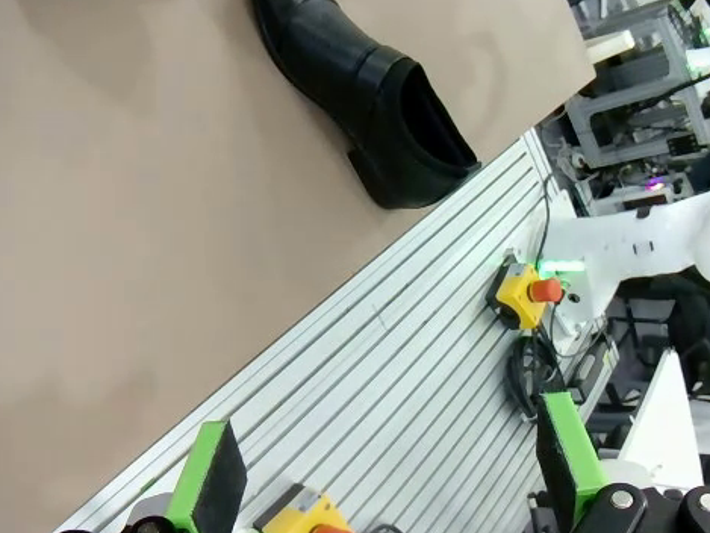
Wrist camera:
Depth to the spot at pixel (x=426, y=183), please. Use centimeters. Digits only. 46.7
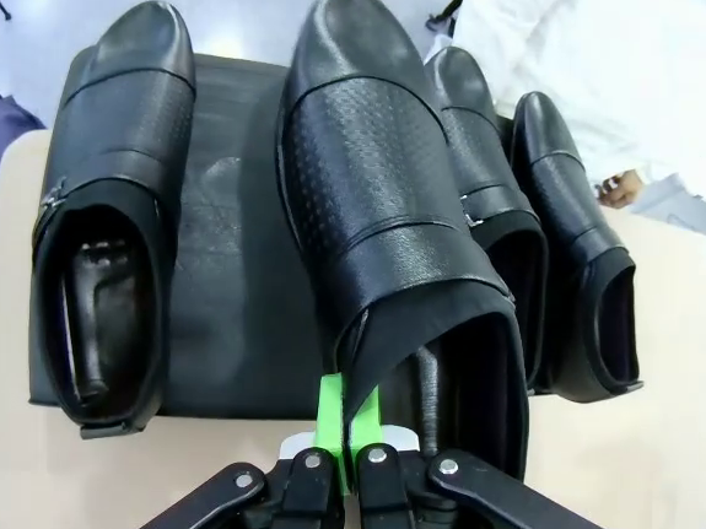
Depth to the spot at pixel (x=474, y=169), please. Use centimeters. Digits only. 27.8
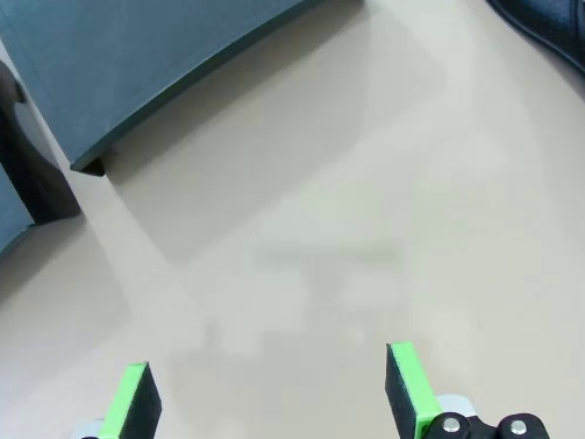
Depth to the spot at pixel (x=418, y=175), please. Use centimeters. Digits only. 24.9
